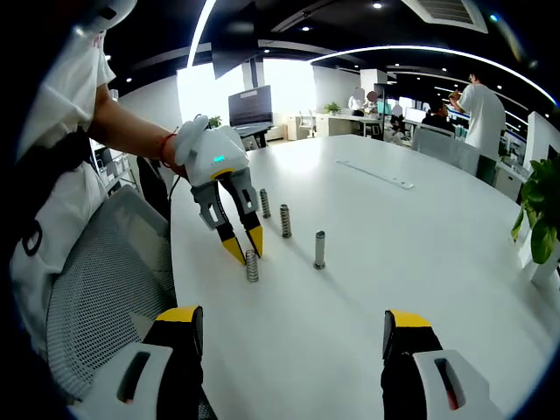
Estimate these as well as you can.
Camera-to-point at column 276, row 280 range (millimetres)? 239 mm
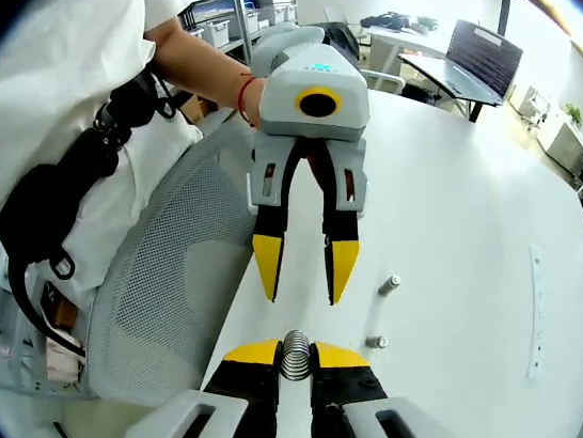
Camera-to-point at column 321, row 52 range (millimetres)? 113 mm
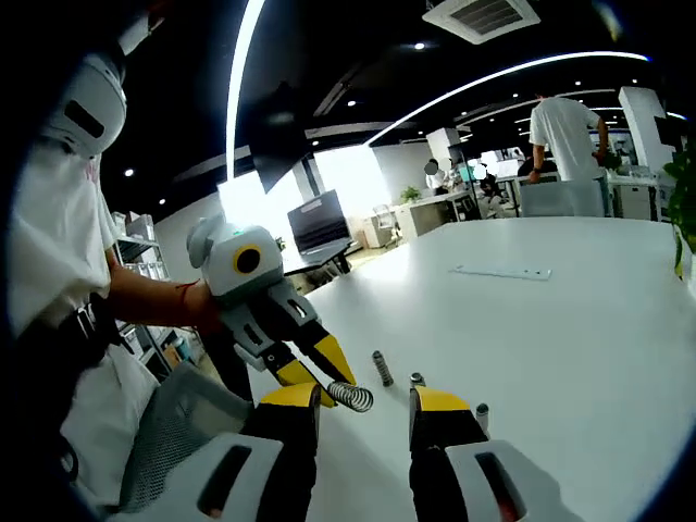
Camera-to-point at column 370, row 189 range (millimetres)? 5006 mm
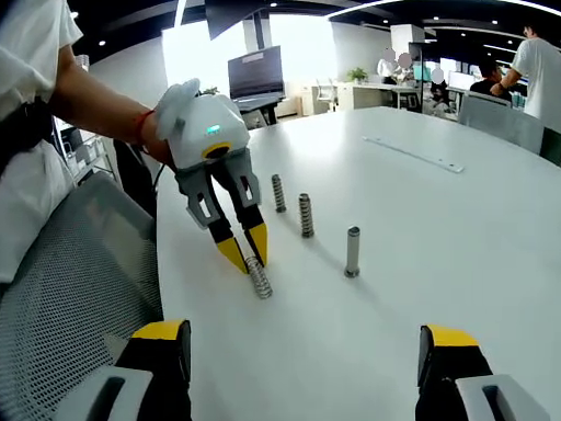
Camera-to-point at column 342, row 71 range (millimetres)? 4508 mm
